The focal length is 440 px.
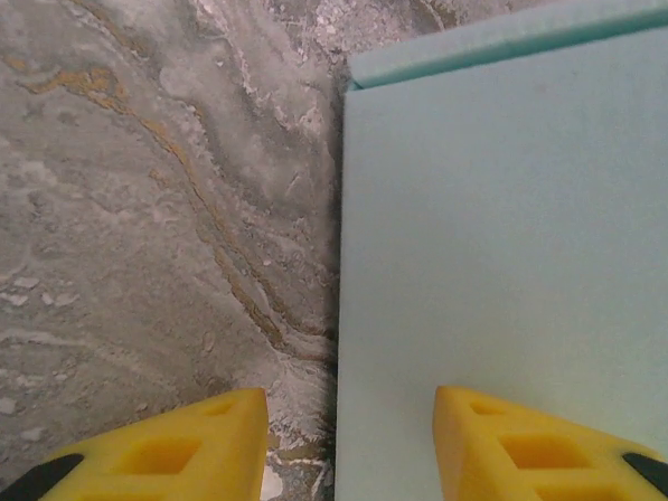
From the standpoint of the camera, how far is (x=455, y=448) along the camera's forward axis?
7.6 cm

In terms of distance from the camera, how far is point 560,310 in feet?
0.243

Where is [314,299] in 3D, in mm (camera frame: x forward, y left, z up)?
(115, 5, -13)

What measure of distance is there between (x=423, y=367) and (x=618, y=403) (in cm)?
3.4

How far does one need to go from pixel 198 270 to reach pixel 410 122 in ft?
0.176

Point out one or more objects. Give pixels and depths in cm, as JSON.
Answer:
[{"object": "box", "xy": [517, 236], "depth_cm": 7.8}]

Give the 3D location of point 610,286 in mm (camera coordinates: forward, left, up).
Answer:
(70, -45, -6)

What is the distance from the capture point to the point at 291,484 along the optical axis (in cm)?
11.4

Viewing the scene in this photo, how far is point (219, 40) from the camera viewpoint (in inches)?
3.63

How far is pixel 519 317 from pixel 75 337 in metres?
0.079

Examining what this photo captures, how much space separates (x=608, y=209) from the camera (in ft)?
0.230

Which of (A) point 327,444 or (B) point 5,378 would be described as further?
(A) point 327,444

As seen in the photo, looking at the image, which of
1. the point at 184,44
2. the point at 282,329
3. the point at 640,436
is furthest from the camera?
the point at 282,329

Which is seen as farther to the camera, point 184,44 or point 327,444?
point 327,444

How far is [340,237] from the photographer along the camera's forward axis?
0.120 meters

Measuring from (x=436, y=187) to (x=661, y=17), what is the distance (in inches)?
1.71

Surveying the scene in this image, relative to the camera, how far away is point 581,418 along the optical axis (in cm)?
7.1

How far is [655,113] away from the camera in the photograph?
66 mm
